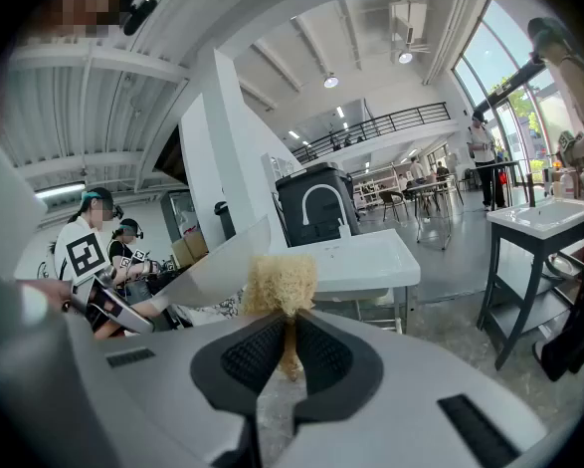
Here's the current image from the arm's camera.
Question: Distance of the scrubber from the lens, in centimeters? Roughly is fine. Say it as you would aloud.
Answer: eleven centimetres

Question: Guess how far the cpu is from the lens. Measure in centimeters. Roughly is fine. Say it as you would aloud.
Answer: not visible

